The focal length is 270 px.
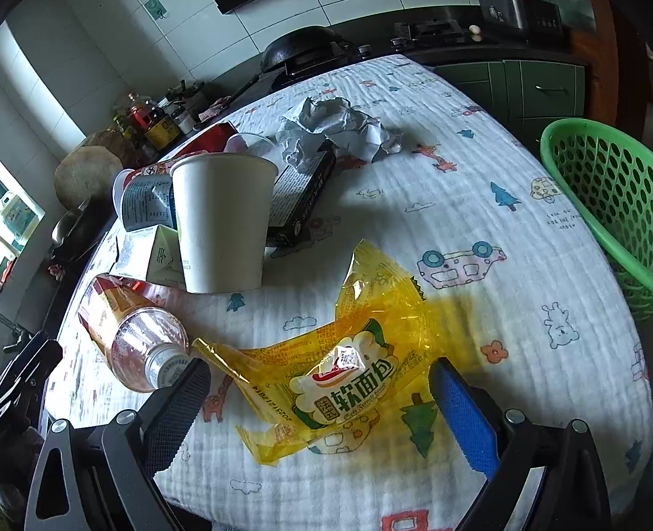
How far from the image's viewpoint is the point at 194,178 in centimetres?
14.2

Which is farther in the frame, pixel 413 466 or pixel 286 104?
pixel 286 104

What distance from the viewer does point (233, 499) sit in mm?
104

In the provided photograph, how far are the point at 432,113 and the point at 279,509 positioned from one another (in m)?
0.371

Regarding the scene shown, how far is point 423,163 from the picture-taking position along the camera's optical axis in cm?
20.9

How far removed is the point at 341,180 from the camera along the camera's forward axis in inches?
9.21

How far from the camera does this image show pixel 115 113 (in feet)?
2.536

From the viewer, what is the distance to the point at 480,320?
0.398ft

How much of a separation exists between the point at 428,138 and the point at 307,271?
17.4 cm

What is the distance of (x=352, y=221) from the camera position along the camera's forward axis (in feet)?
0.646

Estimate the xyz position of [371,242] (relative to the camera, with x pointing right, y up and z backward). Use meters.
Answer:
(0.030, 0.016, -0.179)

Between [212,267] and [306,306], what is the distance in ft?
0.204

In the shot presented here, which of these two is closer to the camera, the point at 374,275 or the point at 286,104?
the point at 374,275

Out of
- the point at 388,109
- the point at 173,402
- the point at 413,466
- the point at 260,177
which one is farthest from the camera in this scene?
the point at 388,109

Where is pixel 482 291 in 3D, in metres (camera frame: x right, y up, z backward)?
(0.085, -0.013, -0.130)

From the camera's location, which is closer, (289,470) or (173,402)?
(173,402)

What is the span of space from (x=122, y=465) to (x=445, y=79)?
0.856m

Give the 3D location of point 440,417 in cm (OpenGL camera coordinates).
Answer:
(5.3, -6.8, -10.2)

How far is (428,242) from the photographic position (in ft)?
0.529

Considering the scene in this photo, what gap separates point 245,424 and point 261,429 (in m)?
0.012

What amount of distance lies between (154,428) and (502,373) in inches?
5.57

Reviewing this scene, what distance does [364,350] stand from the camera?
96mm

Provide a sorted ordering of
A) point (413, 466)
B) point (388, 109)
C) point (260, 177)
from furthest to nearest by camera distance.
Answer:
point (388, 109)
point (260, 177)
point (413, 466)
